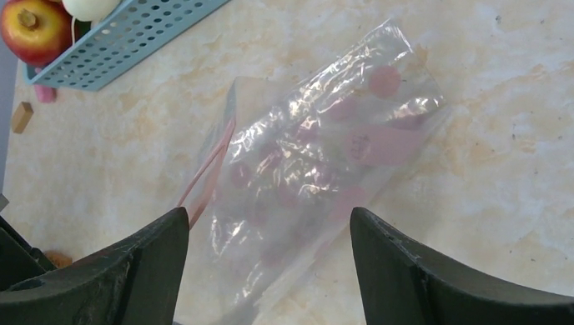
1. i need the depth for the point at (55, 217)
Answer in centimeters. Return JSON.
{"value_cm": 52.5}
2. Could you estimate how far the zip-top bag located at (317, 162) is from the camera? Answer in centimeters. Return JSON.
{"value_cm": 31.7}
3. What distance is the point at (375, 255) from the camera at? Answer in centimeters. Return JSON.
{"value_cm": 11.4}
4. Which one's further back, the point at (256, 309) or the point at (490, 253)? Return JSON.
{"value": "point at (256, 309)"}
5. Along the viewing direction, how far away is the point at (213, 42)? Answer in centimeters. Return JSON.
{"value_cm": 38.7}
